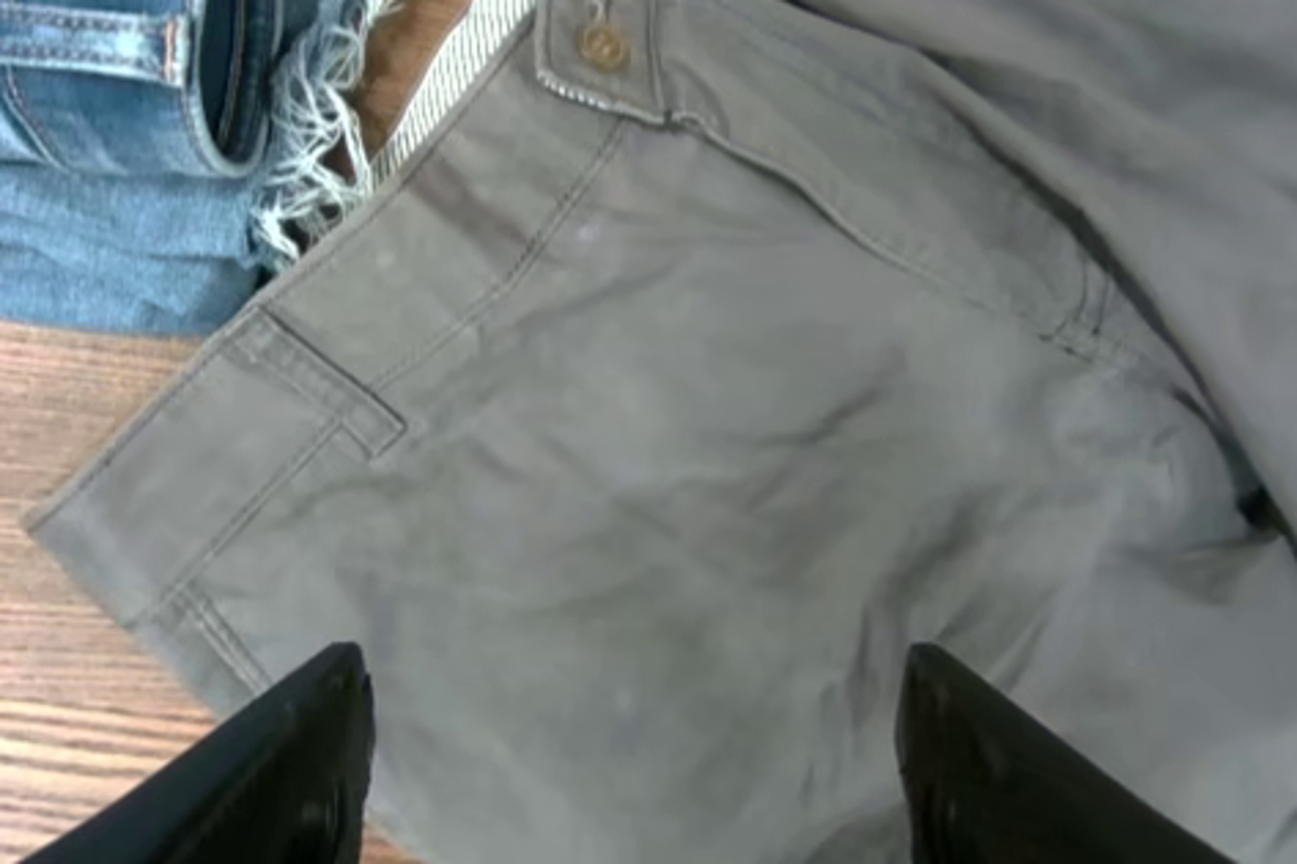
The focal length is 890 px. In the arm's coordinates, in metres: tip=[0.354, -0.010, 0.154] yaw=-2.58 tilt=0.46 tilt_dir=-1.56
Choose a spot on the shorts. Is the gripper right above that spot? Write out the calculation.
Shorts: pixel (807, 426)
Going straight down, the gripper lands at: (496, 451)
Offset right in the image ≈ 0.092 m
Offset up in the image ≈ 0.006 m
Image right, in the arm's axes = (cos(yaw), sin(yaw)) = (cos(-2.58), sin(-2.58)) = (-0.846, -0.533)
Image up, in the arm's axes = (-sin(yaw), cos(yaw)) = (0.533, -0.846)
Move = offset right · image right + offset up · image up = 0.092 · (-0.846, -0.533) + 0.006 · (0.533, -0.846) = (-0.075, -0.054) m
Target = tip + move = (0.354, -0.010) + (-0.075, -0.054) = (0.279, -0.064) m
Length of the move = √((-0.075)² + (-0.054)²) = 0.092 m
Lined up (within 0.02 m)? 0.092 ≥ 0.02, so no
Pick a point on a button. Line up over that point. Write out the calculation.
Button: pixel (601, 48)
Going straight down, the gripper lands at: (496, 451)
Offset right in the image ≈ 0.029 m
Offset up in the image ≈ 0.113 m
Image right, in the arm's axes = (cos(yaw), sin(yaw)) = (cos(-2.58), sin(-2.58)) = (-0.846, -0.533)
Image up, in the arm's axes = (-sin(yaw), cos(yaw)) = (0.533, -0.846)
Move = offset right · image right + offset up · image up = 0.029 · (-0.846, -0.533) + 0.113 · (0.533, -0.846) = (0.036, -0.111) m
Target = tip + move = (0.354, -0.010) + (0.036, -0.111) = (0.390, -0.121) m
Length of the move = √(0.036² + (-0.111)²) = 0.117 m
Lined up before moving (within 0.02 m)? 0.117 ≥ 0.02, so no
